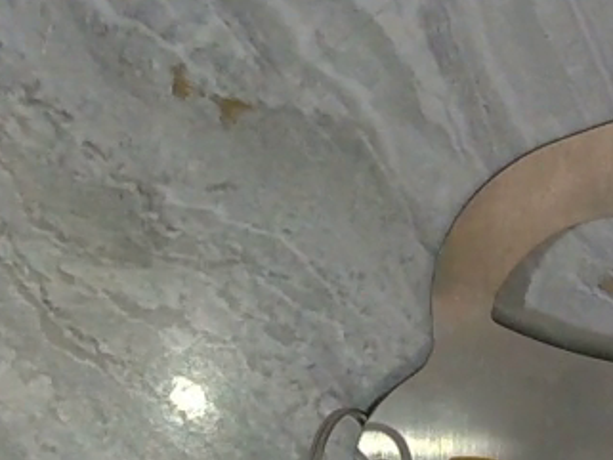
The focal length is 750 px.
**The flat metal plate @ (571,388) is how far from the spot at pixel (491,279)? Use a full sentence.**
The distance from the spot at pixel (491,279) to the flat metal plate @ (571,388) is 2.8 centimetres.

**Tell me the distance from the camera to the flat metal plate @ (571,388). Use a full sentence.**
The estimated depth of the flat metal plate @ (571,388) from the camera is 13.0 centimetres.

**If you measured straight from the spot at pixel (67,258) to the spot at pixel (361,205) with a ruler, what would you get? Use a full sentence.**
Between the spot at pixel (67,258) and the spot at pixel (361,205), the distance is 4.4 centimetres.

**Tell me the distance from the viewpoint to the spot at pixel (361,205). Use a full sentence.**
By my estimate, the spot at pixel (361,205) is 11.0 centimetres from the camera.

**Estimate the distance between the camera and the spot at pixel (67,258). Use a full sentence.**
The image puts the spot at pixel (67,258) at a depth of 10.9 centimetres.

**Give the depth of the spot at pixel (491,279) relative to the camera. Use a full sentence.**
The spot at pixel (491,279) appears at a camera distance of 11.8 centimetres.

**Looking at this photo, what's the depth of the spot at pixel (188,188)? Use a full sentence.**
From where the picture was taken, the spot at pixel (188,188) is about 10.6 centimetres away.

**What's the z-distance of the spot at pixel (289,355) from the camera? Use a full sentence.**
Seen from the camera, the spot at pixel (289,355) lies at a depth of 12.1 centimetres.

